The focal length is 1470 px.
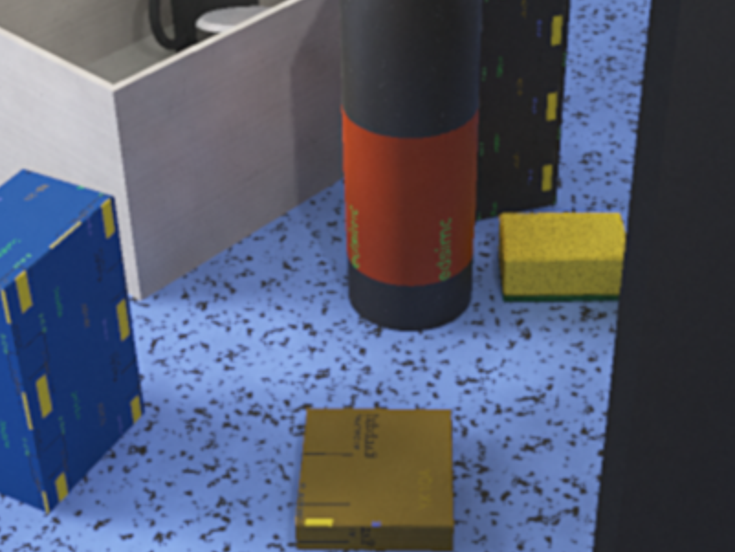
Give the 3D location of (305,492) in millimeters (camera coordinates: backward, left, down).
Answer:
(-858, 36, 126)

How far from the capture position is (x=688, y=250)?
43.0 cm

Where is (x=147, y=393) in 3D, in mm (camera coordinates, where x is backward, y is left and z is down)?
(-962, 143, 76)

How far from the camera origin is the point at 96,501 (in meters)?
0.885

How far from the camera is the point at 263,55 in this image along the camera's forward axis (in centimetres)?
103.2

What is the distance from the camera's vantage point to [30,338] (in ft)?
2.655

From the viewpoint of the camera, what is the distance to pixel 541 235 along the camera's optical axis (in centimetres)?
102.9

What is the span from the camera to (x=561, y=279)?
3.340 feet

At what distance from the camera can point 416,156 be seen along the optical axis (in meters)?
0.922

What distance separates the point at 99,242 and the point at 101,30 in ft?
1.668

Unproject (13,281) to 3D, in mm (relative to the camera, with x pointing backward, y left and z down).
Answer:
(-782, 188, 3)

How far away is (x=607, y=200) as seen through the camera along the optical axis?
1130 mm

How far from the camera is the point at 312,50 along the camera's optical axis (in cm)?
107.0
